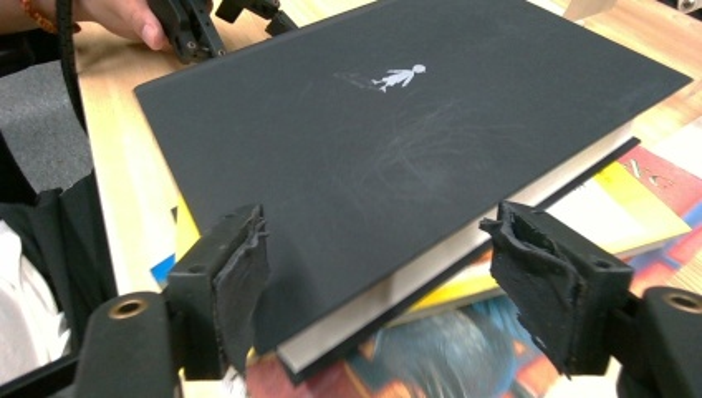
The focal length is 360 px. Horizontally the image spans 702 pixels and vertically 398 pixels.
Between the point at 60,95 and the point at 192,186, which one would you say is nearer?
the point at 192,186

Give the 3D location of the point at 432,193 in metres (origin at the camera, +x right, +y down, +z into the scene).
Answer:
(0.030, -0.002, 0.130)

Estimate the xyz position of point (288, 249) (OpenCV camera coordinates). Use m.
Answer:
(-0.019, 0.016, 0.113)

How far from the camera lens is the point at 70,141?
117.6cm

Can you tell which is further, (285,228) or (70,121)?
(70,121)

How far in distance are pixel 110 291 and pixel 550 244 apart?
0.316m

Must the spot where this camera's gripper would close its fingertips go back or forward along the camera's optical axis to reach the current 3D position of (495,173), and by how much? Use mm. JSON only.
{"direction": "forward", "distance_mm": 25}

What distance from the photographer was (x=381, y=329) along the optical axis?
0.152 metres

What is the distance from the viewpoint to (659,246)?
162 millimetres

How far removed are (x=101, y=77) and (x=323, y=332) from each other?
13.21 inches

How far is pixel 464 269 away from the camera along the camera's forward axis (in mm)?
148

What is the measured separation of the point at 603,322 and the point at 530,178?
0.080 m

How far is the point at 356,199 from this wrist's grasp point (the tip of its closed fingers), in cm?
1.9

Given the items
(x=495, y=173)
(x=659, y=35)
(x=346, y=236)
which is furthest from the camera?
(x=659, y=35)

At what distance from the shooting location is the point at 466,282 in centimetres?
14.7

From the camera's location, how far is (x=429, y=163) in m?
0.143

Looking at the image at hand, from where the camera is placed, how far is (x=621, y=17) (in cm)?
39.2

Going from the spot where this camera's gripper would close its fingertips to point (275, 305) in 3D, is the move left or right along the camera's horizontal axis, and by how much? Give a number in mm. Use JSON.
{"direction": "left", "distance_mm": 29}

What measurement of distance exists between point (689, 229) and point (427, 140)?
124 mm

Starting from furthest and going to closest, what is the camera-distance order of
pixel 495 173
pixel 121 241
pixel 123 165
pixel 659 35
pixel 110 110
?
pixel 659 35, pixel 110 110, pixel 123 165, pixel 121 241, pixel 495 173

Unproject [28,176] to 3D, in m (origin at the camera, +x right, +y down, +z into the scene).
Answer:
(-0.979, -0.067, 1.088)

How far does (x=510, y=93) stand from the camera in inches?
6.86

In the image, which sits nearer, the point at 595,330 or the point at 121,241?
the point at 595,330

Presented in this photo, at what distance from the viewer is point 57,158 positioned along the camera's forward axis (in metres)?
1.135

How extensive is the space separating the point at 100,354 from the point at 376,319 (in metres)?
0.106

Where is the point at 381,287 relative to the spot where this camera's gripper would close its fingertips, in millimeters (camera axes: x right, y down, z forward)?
(2, 23, 6)
